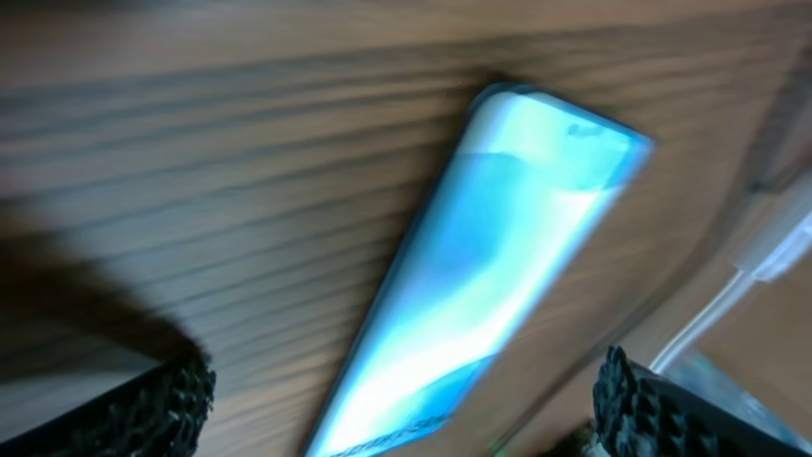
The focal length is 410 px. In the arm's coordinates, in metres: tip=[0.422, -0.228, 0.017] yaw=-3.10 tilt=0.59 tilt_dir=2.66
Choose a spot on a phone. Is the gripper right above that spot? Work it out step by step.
Phone: pixel (546, 160)
Where the gripper would land: (353, 292)
Offset right in the image ≈ 0.054 m
Offset up in the image ≈ 0.030 m
Image right, in the arm's axes = (cos(yaw), sin(yaw)) = (cos(-3.10), sin(-3.10)) = (-0.999, -0.042)
Image up, in the arm's axes = (-sin(yaw), cos(yaw)) = (0.042, -0.999)
Move = offset right · image right + offset up · image up = 0.054 · (-0.999, -0.042) + 0.030 · (0.042, -0.999) = (-0.053, -0.032) m
Goal = tip + move = (0.422, -0.228) + (-0.053, -0.032) = (0.369, -0.260) m
Length of the move = √((-0.053)² + (-0.032)²) = 0.062 m
Lined up (within 0.02 m)? 0.062 ≥ 0.02, so no
